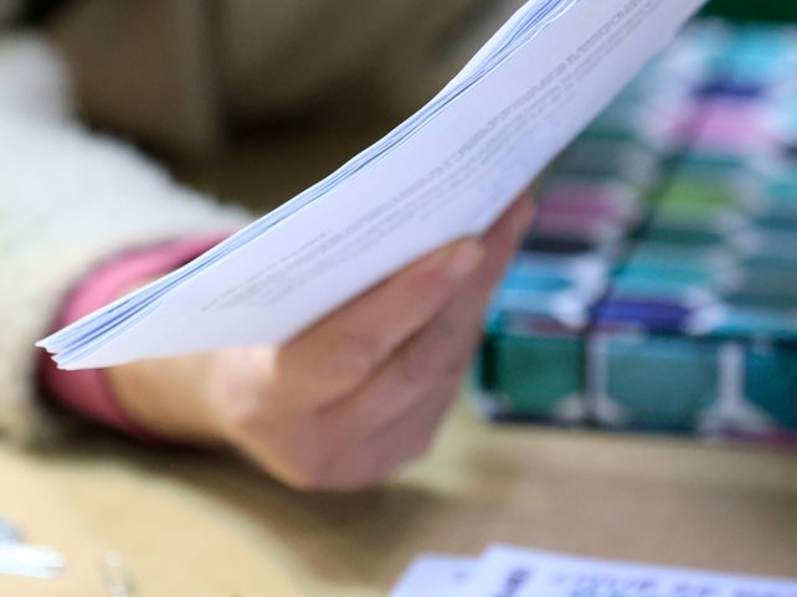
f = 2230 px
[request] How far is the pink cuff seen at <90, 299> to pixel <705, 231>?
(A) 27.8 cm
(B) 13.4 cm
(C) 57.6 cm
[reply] A
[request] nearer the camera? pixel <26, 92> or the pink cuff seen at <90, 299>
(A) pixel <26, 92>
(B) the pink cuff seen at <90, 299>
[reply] B
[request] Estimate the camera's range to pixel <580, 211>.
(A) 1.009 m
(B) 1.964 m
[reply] A
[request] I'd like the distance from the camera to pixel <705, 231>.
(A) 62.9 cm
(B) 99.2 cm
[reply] B
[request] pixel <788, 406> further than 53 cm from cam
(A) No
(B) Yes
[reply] B
